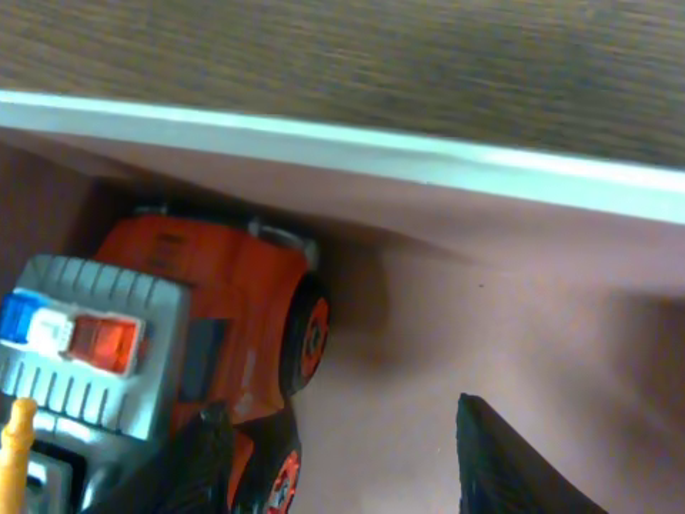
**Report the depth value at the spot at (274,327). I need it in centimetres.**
12.9 centimetres

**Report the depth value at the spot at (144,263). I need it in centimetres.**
12.6 centimetres

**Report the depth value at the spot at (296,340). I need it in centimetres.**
13.2 centimetres

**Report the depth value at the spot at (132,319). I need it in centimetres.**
10.9 centimetres

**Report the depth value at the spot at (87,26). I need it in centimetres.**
19.0 centimetres

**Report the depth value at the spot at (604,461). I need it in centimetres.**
12.8 centimetres

